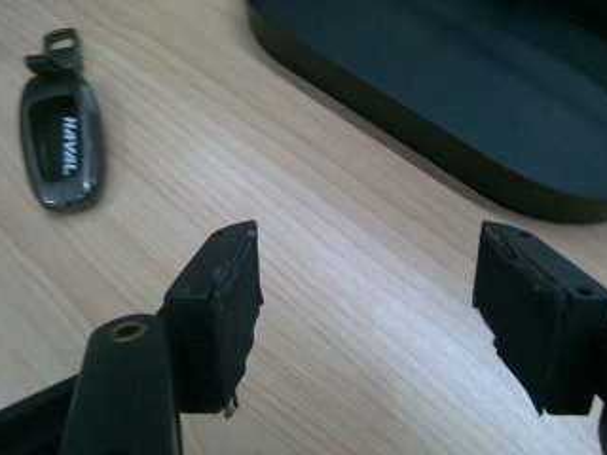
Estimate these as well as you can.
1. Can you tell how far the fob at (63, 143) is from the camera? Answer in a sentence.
In this image, the depth of the fob at (63, 143) is roughly 0.231 m.
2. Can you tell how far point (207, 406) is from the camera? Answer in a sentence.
In this image, the depth of point (207, 406) is roughly 0.072 m.
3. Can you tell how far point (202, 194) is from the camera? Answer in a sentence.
In this image, the depth of point (202, 194) is roughly 0.226 m.
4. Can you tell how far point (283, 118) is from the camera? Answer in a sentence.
In this image, the depth of point (283, 118) is roughly 0.244 m.
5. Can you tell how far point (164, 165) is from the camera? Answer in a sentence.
In this image, the depth of point (164, 165) is roughly 0.236 m.
